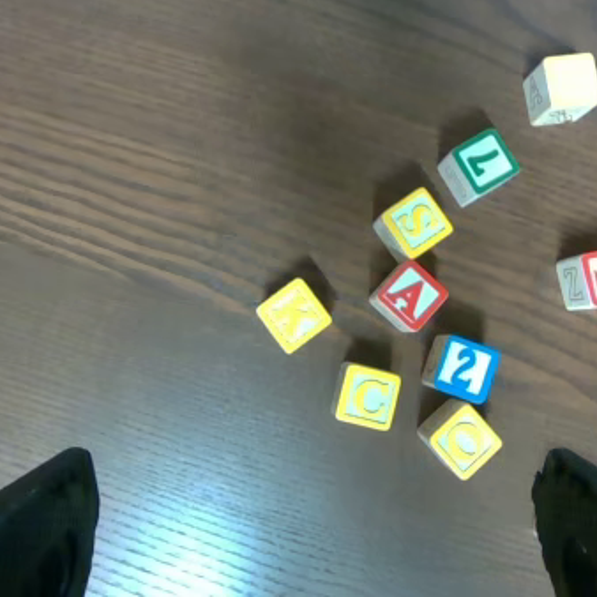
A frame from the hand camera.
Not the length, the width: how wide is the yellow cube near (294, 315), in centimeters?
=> I'd estimate 3.0 cm.
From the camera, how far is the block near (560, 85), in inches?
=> Roughly 12.8 in.
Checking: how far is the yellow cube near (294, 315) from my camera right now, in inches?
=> Around 12.0 in.
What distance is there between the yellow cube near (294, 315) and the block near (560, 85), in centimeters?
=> That's roughly 20.0 cm.
